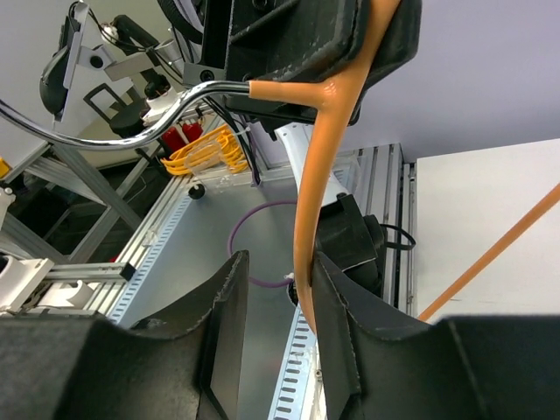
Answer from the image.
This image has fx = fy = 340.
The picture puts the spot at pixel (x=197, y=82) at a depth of 0.15 m.
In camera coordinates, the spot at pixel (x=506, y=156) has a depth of 0.54 m.
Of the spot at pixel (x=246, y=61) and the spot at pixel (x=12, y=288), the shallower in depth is the spot at pixel (x=246, y=61).
